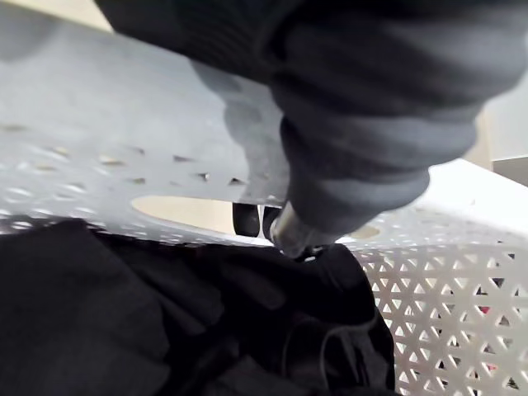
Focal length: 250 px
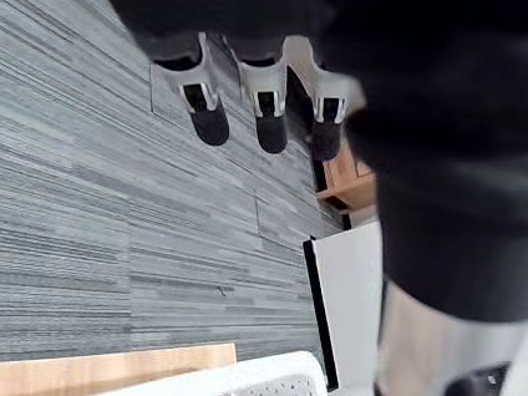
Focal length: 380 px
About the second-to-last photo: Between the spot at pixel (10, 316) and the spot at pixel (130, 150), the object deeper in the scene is the spot at pixel (10, 316).
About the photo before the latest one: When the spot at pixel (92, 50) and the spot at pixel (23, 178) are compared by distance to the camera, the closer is the spot at pixel (92, 50).
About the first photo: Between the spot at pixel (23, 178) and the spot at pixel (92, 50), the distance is 63 mm.
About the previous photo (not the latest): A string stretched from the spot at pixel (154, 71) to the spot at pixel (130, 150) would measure 24 mm.
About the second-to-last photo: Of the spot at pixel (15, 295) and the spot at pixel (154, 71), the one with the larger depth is the spot at pixel (15, 295).
